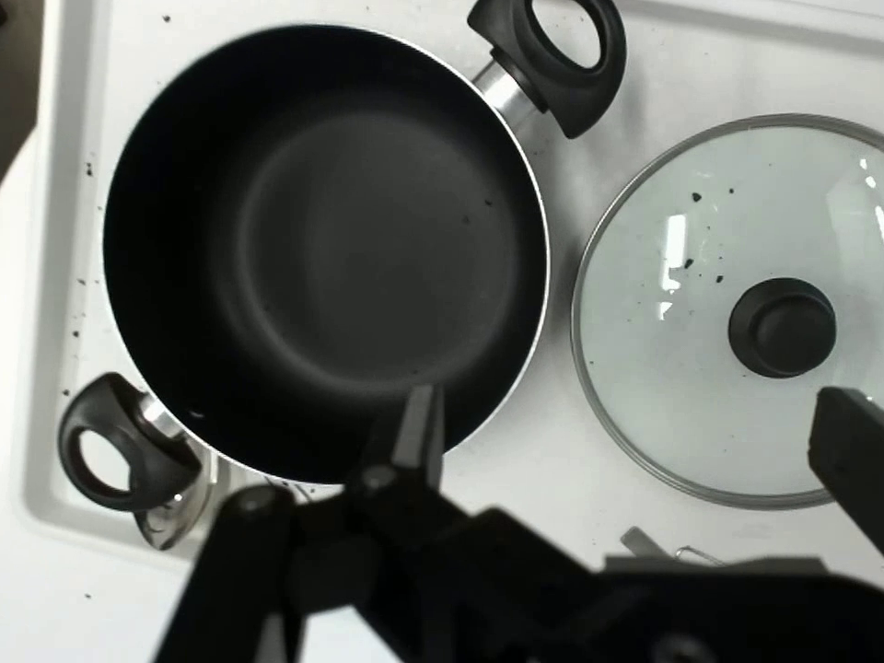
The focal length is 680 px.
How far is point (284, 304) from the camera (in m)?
0.478
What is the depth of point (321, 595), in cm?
11.4
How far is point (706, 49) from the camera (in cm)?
41.8
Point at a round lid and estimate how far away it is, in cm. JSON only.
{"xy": [785, 270], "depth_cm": 42.8}
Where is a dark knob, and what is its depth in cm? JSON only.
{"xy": [785, 316], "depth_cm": 41.3}
